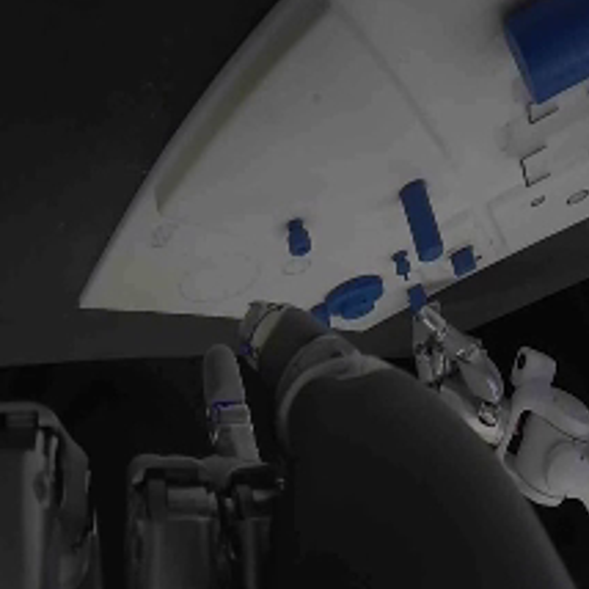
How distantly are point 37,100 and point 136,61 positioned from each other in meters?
0.04

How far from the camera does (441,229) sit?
0.982 ft

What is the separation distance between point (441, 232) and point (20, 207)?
11.69 inches

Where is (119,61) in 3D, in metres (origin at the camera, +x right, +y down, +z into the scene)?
(-0.066, -0.075, 0.129)

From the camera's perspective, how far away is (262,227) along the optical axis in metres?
0.21

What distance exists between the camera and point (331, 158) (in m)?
0.18

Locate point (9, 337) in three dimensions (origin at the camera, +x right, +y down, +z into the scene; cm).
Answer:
(-22.0, 1.2, 23.9)

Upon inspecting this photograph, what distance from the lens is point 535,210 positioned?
294 mm

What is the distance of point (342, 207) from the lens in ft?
0.72

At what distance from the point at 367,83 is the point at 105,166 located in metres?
0.12

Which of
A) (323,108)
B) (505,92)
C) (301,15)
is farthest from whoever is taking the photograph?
(505,92)

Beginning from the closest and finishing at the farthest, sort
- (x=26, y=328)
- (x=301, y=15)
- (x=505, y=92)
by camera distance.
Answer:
(x=301, y=15), (x=505, y=92), (x=26, y=328)

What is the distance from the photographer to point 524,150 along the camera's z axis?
0.20 metres

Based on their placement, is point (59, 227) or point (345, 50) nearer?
point (345, 50)

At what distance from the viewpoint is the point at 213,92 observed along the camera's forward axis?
14.9 cm

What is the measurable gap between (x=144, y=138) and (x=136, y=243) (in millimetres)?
62

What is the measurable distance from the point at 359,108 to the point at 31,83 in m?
0.13

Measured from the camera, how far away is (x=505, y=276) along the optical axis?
0.49m

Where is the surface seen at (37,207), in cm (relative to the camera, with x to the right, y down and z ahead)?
(-12.9, -4.3, 16.6)

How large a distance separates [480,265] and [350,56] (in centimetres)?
33.4

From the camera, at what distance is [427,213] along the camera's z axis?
20.8 centimetres

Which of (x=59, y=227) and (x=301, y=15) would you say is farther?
(x=59, y=227)

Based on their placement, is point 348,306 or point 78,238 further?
point 348,306
